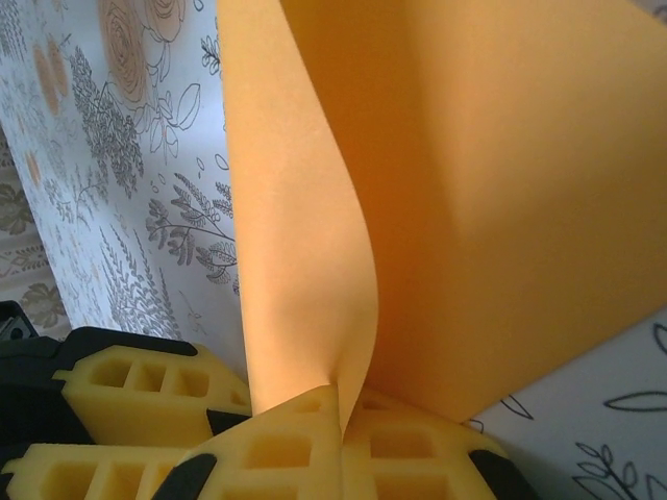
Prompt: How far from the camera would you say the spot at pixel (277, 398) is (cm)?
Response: 10.0 cm.

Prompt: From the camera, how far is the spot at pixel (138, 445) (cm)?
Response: 12.2 cm.

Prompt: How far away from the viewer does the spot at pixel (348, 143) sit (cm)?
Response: 6.7 cm.

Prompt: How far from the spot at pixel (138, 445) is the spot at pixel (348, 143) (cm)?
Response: 11.3 cm.

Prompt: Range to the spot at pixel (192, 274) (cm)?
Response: 14.8 cm.

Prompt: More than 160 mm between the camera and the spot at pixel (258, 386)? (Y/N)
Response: N.

